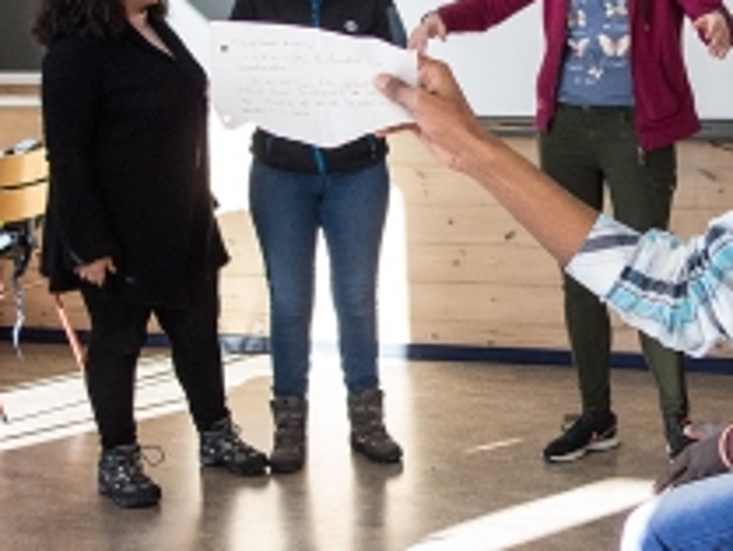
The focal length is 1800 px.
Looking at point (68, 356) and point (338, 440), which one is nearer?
point (338, 440)

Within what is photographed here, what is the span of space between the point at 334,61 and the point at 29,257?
411cm

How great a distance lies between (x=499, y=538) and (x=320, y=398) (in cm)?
142

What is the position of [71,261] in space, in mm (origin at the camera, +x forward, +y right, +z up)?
(4191, -649, 33)

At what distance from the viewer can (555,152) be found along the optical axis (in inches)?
178

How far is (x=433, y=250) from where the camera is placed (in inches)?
221

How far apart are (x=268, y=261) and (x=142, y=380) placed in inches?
48.3

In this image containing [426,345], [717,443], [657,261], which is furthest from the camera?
[426,345]

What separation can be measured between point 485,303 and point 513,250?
195mm

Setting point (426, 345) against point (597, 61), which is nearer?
point (597, 61)

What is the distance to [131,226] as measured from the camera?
4.20 m

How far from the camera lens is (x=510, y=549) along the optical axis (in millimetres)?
3837

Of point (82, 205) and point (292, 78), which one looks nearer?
point (292, 78)

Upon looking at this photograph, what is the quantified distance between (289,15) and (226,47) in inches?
84.5

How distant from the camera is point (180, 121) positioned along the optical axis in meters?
4.21

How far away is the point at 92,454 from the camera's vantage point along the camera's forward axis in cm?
481

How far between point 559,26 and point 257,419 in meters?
1.45

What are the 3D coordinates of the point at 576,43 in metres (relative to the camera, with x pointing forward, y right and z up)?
(4.47, 0.52, 0.58)

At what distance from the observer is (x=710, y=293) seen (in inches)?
64.7

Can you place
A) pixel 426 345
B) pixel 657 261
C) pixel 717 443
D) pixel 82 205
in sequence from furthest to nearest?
pixel 426 345 → pixel 82 205 → pixel 717 443 → pixel 657 261

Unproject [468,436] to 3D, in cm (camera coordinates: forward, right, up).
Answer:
(477, 27, -43)

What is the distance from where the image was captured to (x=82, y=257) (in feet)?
13.7

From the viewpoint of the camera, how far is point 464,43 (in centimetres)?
536
